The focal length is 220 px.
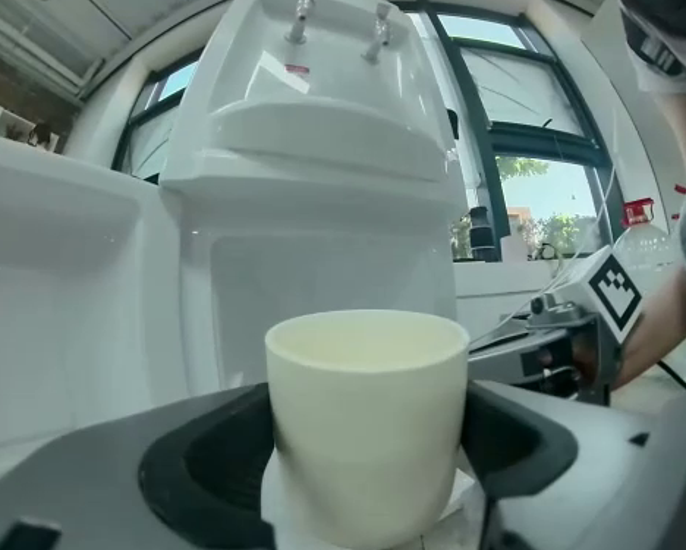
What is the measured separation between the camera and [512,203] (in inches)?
33.10

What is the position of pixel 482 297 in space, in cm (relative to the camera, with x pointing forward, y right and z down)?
(54.7, 39.1, 6.3)

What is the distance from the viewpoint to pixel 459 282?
0.570m

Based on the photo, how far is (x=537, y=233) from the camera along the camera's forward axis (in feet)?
2.680

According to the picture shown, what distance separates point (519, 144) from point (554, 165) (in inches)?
10.36

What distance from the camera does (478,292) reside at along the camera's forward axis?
0.551m

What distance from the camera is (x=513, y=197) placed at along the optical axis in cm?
84.4

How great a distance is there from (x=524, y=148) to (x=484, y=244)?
0.672 m

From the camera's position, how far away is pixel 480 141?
2.747 feet

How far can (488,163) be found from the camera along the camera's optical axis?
0.820 m

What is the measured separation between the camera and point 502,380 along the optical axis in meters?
0.139

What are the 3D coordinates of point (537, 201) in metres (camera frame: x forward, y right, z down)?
(0.825, 0.952, -0.367)

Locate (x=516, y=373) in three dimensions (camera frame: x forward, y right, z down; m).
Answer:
(0.134, 0.134, 0.078)

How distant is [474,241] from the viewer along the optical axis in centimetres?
74.3
